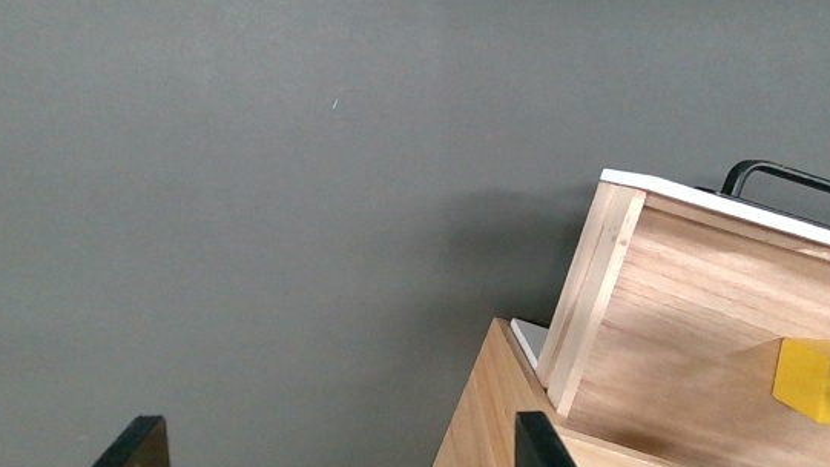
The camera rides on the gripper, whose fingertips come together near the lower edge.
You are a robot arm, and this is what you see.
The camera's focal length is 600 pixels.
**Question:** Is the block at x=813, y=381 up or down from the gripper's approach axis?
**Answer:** down

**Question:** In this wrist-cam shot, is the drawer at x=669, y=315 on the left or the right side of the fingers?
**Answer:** right

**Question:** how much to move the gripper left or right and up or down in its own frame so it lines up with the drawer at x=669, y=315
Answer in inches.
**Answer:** right 9.1 inches / down 1.2 inches

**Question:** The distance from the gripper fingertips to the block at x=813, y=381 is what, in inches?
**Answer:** around 16.5 inches

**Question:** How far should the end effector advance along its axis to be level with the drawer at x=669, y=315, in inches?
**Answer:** around 11.4 inches

